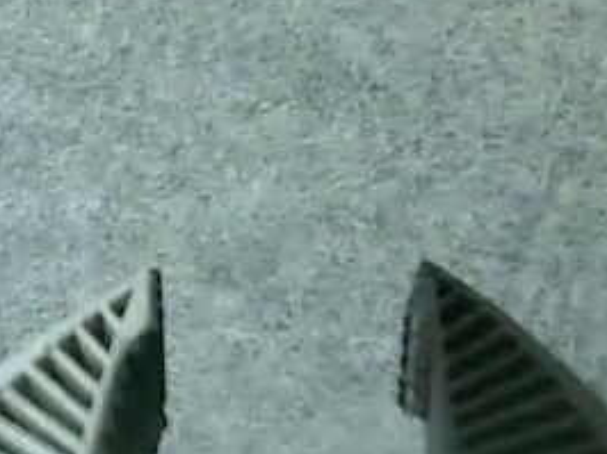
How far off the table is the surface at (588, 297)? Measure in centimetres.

0.0

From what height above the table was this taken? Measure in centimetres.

23.0

